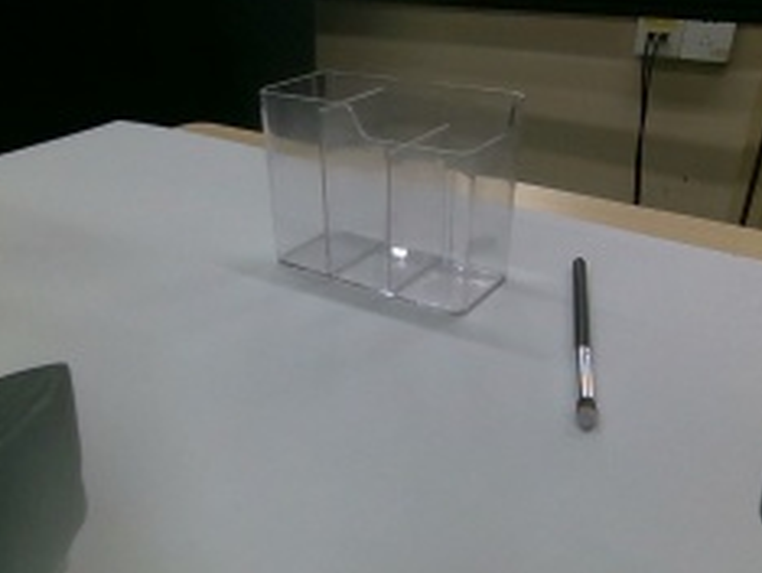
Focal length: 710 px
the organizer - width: 5 inches.
